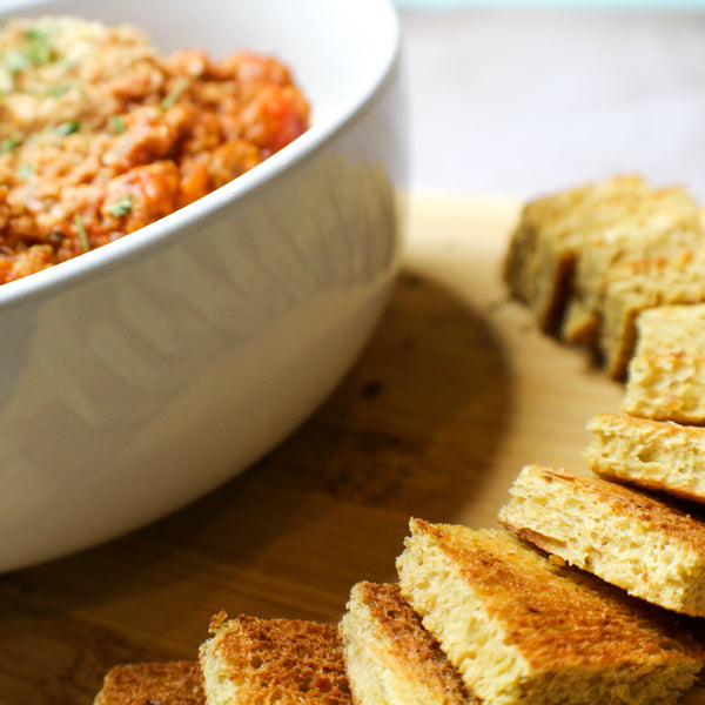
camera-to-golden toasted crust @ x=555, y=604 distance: 22.6cm.
